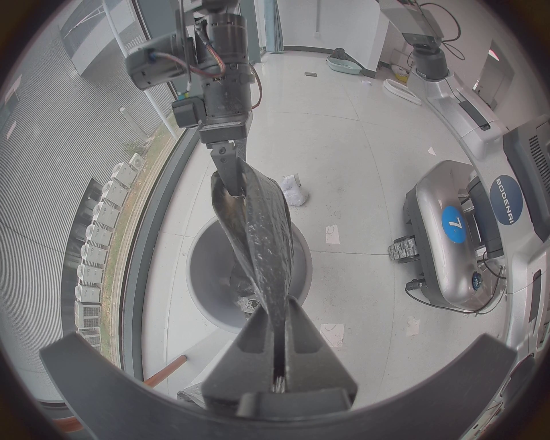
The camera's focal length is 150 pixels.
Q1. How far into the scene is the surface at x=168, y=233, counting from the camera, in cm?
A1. 53.1cm.

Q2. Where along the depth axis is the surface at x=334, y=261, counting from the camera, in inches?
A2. 18.1in.

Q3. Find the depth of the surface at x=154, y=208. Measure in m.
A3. 0.520m.

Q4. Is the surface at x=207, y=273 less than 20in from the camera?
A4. Yes.

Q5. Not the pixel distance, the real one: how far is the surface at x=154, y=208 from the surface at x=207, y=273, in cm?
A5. 46.4cm.

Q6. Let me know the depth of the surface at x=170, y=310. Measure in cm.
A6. 42.0cm.

